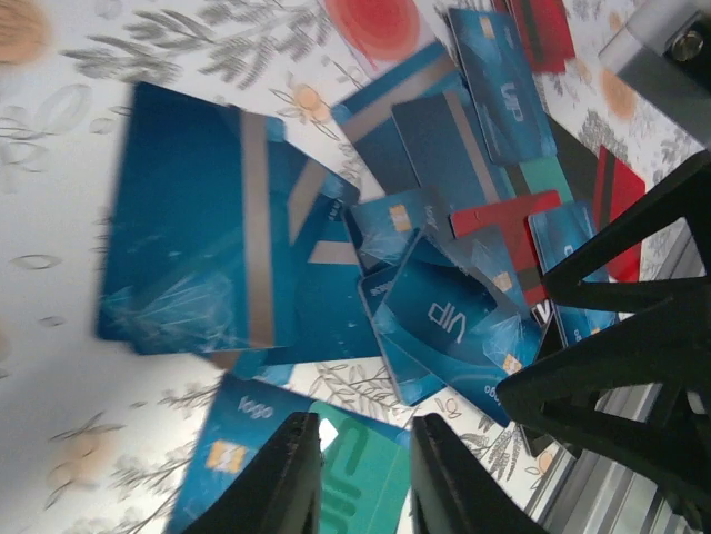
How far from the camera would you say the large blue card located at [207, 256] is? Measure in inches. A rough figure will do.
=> 6 in
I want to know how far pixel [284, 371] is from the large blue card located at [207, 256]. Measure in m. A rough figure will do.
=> 0.05 m
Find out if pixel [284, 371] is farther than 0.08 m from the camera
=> yes
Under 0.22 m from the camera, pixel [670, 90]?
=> yes
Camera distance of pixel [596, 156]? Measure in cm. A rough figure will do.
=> 30 cm
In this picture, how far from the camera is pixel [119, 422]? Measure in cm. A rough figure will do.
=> 14 cm
